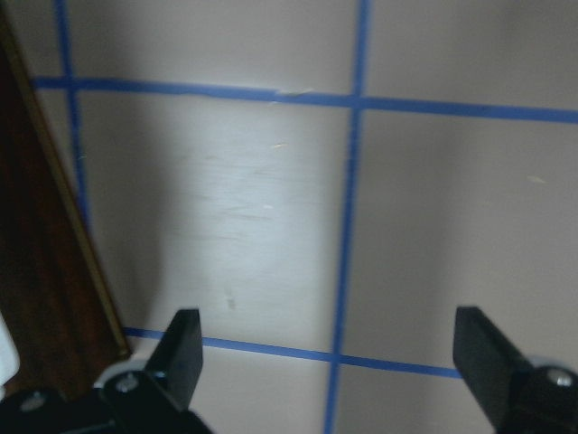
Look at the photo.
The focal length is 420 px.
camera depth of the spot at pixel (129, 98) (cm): 33.8
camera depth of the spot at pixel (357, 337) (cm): 38.5
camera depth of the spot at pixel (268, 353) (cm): 39.9
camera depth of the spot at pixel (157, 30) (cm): 32.0
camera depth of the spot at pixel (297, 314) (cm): 38.3
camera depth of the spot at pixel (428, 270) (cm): 35.9
